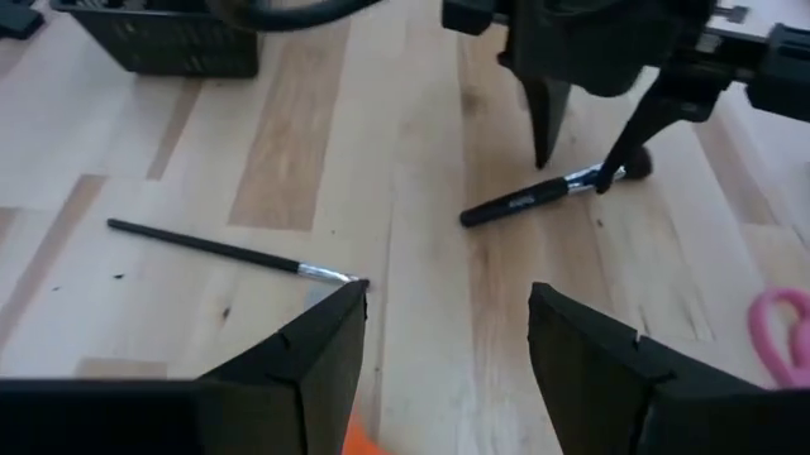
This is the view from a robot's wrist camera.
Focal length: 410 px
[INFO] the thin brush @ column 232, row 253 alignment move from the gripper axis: left by 0.100 m, down by 0.031 m
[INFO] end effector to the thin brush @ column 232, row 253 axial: 0.099 m
